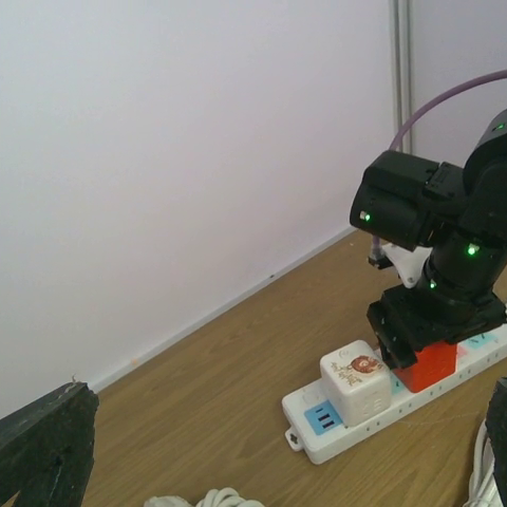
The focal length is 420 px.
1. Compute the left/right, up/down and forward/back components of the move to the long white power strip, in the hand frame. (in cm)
Right: 3.1 cm / down: 27.6 cm / forward: 23.7 cm.
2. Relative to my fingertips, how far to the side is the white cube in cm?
Right: 6.7 cm.
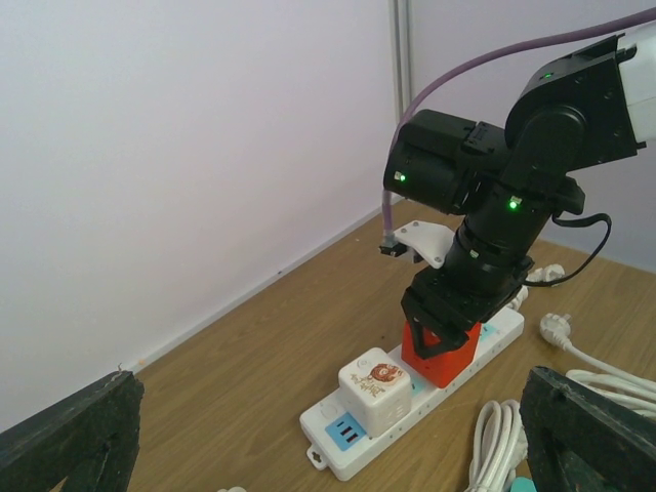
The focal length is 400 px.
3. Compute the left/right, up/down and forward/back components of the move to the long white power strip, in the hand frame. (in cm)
Right: 2.3 cm / down: 28.1 cm / forward: 20.0 cm.
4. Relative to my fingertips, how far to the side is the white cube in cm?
Right: 4.6 cm.
